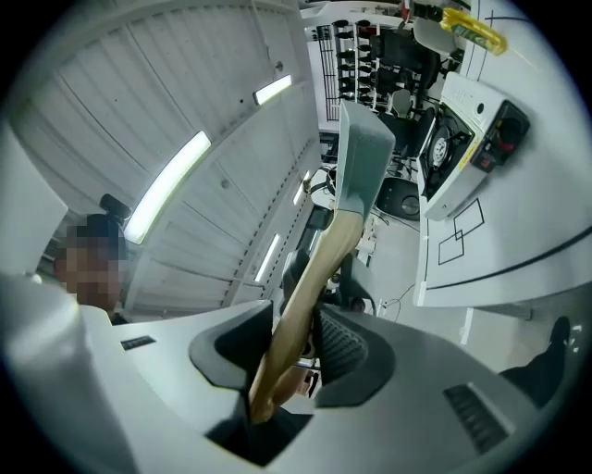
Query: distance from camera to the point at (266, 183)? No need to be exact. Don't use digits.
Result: Two hundred ninety-two centimetres.
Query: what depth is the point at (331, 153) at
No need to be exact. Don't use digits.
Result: Five hundred thirty-two centimetres.
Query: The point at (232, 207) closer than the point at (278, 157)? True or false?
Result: True.
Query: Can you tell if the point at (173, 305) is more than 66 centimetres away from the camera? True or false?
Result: True.
